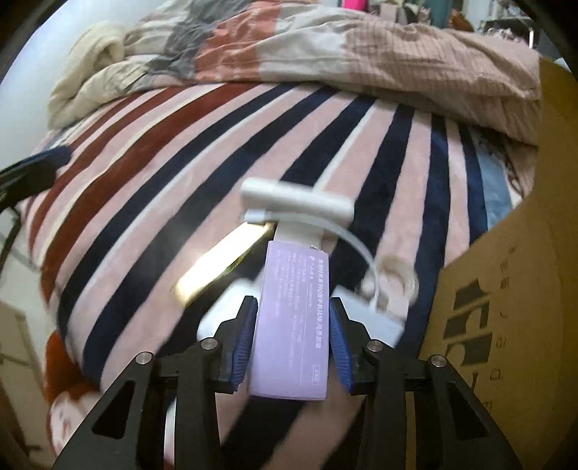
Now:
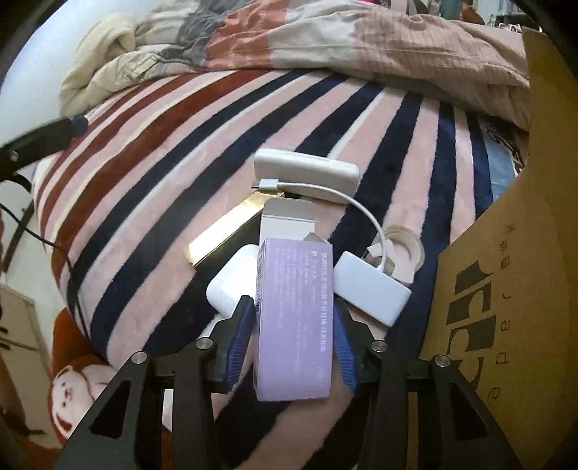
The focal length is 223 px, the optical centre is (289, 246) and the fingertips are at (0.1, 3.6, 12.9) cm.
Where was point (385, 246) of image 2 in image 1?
[377, 281]
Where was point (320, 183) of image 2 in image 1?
[311, 213]
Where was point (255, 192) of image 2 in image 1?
[243, 223]
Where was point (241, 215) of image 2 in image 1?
[229, 250]
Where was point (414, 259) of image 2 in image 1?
[408, 291]
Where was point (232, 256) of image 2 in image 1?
[222, 291]
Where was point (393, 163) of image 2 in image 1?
[386, 186]
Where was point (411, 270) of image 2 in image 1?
[405, 304]
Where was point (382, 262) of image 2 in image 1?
[375, 298]
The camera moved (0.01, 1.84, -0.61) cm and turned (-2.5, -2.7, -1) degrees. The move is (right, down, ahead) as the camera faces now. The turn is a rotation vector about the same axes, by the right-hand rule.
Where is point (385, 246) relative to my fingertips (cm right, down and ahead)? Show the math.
In image 1: (377, 281)
Lens distortion: too large to triangulate
Depth ~ 14.1 cm
Right of the camera ~ 6.5 cm
Down from the camera ~ -0.1 cm
Offset = (right, down, depth) - fingertips = (6.5, -0.1, 14.1) - (0.1, 3.6, 12.9) = (6.4, -3.7, 1.2) cm
Between the fingers? no
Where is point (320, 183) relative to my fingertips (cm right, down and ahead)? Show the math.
In image 1: (311, 213)
Lens distortion: too large to triangulate
Depth ~ 16.8 cm
Right of the camera ~ 2.5 cm
Down from the camera ~ -4.9 cm
Offset = (right, down, depth) - fingertips = (2.5, -4.9, 16.8) - (0.1, 3.6, 12.9) = (2.4, -8.5, 3.9) cm
Between the fingers? no
